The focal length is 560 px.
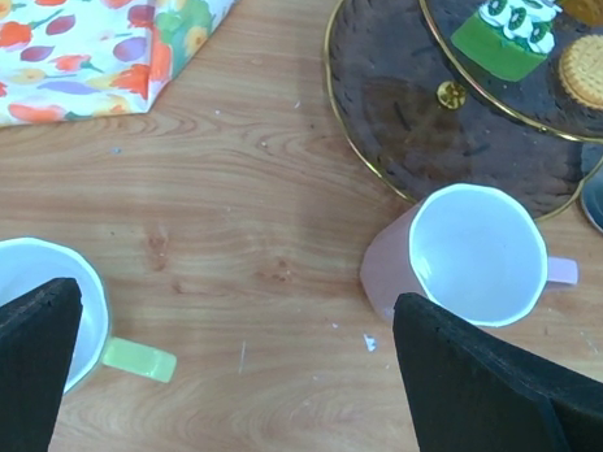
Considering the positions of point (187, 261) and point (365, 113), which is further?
point (365, 113)

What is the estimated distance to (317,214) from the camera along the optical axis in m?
0.429

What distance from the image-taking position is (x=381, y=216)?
44.1cm

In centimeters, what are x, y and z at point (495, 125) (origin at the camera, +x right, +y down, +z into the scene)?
(15.9, -8.3, 48.5)

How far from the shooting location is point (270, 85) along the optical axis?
0.447m

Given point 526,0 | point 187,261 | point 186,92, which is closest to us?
point 526,0

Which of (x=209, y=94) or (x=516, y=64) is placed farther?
(x=209, y=94)

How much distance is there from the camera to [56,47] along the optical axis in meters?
0.406

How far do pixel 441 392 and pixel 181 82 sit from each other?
0.366m

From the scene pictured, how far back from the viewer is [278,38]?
1.507 feet

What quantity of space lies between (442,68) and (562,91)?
0.137 meters

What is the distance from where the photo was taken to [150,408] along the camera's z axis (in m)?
0.365

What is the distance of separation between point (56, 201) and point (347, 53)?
9.77 inches

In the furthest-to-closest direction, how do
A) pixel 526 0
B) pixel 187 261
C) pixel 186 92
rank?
1. pixel 186 92
2. pixel 187 261
3. pixel 526 0

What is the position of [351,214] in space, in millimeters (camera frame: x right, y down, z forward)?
(37, -8, 436)

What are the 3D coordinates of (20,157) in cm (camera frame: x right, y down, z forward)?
(-20.3, -4.9, 38.4)

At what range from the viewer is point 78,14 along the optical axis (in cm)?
41.5

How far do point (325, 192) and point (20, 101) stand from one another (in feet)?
0.755

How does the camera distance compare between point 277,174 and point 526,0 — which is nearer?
point 526,0

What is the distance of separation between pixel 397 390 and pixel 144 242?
20.9 centimetres

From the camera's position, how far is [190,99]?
0.428 meters

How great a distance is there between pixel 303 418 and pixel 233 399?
0.051 m

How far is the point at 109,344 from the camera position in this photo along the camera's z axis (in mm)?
275
